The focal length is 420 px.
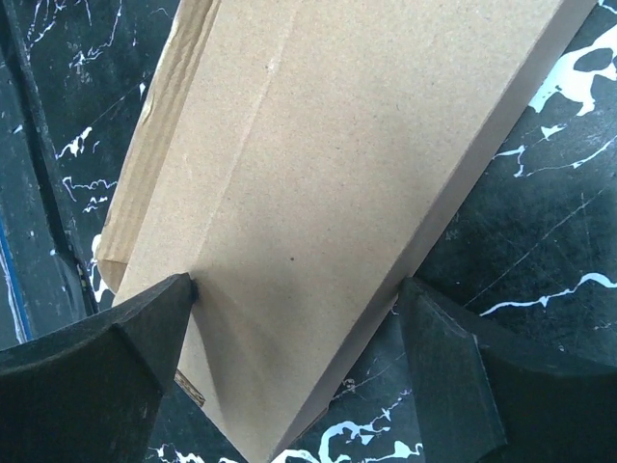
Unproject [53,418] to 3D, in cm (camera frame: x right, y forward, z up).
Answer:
(-4.2, 6.9, -3.1)

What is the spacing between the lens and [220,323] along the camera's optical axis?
0.469ft

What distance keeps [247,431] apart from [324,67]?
0.390 feet

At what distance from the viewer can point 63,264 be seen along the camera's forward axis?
0.292 m

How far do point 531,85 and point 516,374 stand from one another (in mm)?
87

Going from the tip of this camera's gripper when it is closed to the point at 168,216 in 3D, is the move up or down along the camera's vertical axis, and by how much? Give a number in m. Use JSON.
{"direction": "up", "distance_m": 0.025}

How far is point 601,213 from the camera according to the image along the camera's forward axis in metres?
0.126

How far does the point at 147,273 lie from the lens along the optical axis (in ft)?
0.534

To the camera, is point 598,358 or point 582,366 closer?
point 582,366

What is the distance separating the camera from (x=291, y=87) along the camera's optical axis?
122 millimetres

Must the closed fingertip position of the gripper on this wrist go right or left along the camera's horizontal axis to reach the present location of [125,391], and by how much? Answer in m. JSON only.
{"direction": "left", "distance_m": 0.036}

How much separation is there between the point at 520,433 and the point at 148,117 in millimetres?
150

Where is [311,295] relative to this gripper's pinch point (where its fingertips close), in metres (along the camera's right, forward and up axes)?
(0.006, -0.025, 0.000)

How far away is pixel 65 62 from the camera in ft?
0.877

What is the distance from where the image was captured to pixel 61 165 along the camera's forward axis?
0.917 ft

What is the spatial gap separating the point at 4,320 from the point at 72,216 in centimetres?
13.4

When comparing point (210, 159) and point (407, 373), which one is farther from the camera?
point (407, 373)

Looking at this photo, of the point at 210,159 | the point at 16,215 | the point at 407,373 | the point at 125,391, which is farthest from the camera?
the point at 16,215

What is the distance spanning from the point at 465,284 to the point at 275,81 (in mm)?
95

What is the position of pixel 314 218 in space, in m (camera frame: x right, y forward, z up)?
(0.002, 0.122, 0.004)

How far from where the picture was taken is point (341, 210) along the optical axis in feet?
0.387

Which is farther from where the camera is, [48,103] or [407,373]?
[48,103]

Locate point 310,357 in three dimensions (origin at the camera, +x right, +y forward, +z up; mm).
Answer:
(1, 126, -38)

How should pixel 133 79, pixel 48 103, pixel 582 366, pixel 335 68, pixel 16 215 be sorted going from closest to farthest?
pixel 582 366 < pixel 335 68 < pixel 133 79 < pixel 48 103 < pixel 16 215

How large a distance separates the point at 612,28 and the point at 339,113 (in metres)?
0.085

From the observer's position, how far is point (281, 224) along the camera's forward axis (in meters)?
0.128

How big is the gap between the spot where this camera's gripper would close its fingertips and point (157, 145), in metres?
0.072
